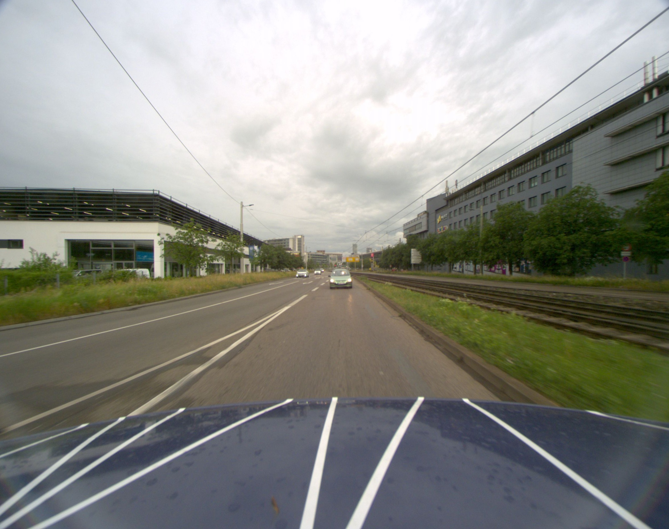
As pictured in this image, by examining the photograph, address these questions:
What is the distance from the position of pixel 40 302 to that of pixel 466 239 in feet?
155

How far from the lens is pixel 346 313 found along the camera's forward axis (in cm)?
889

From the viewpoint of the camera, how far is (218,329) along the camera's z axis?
24.4 feet

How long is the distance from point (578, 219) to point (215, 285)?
38484 millimetres

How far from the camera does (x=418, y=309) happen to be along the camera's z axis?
743 centimetres

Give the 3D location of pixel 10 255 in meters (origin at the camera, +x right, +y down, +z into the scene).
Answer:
(-43.83, -1.14, 34.68)

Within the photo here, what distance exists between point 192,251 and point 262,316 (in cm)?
1613

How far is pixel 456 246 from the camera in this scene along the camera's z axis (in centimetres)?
4638

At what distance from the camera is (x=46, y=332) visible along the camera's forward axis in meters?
8.22

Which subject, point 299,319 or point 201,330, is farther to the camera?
point 299,319

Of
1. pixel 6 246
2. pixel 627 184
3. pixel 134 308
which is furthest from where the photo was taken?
pixel 6 246

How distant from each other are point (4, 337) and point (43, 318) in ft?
5.53

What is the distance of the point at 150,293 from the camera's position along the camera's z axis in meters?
14.1

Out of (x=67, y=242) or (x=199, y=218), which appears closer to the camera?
(x=67, y=242)

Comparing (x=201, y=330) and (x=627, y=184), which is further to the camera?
(x=627, y=184)

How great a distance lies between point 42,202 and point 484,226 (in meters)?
67.2

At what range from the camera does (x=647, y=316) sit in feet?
27.0

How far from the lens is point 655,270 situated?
28.8m

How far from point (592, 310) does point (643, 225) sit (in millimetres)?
14547

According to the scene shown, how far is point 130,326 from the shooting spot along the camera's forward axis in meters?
8.54

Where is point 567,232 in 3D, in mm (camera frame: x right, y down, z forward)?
(23044, -3150, 25192)

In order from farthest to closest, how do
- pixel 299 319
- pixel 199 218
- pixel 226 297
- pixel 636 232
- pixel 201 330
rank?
pixel 199 218, pixel 636 232, pixel 226 297, pixel 299 319, pixel 201 330

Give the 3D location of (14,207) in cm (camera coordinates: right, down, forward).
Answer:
(-5208, -926, 4190)
